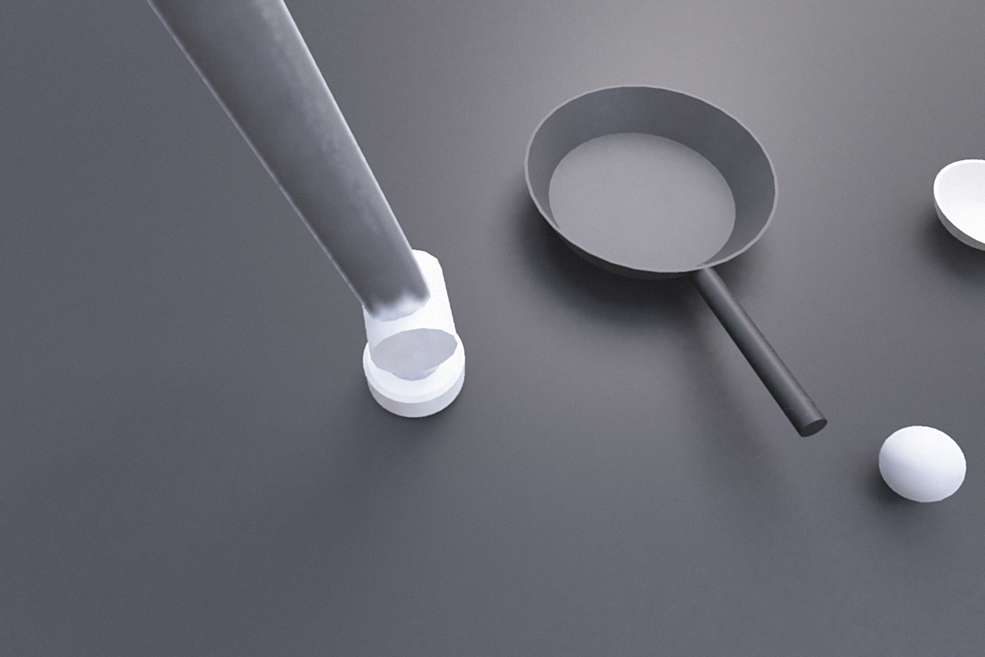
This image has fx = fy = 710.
**Which is closer to where the photo was taken from, the pan at (664, 202) or the ball at (922, 464)? Reply in plain English.**
The ball is the nearer one.

**closer to camera: the spot at pixel (741, 240) or the spot at pixel (809, 149)? Reply in plain English.**
Looks like the spot at pixel (741, 240).

**Say which is more distant from the camera: the spot at pixel (660, 311) or the spot at pixel (38, 88). Reply in plain English.**
The spot at pixel (38, 88) is more distant.

**What's farther from the viewpoint: the spot at pixel (609, 255) or the spot at pixel (857, 534)? Reply in plain English.**
I'd go with the spot at pixel (609, 255).

**Please report the distance between the lens and the spot at pixel (642, 249). Use mm. No need to be exact. Reply in plain English.**
About 674 mm.

